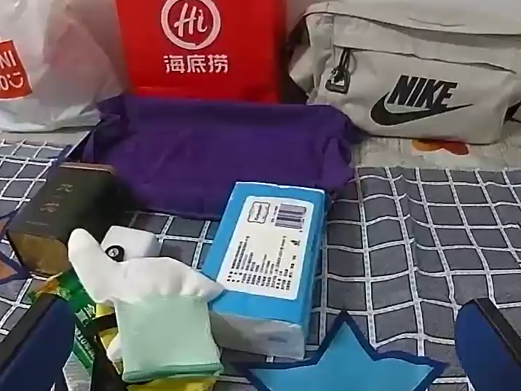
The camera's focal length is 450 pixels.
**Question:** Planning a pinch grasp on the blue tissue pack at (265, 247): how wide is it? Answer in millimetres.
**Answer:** 91 millimetres

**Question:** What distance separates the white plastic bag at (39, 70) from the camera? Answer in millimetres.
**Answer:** 570 millimetres

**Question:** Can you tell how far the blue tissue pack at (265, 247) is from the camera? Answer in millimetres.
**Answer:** 375 millimetres

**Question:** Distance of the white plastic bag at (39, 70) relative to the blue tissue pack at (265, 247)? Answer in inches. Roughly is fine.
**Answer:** 17 inches

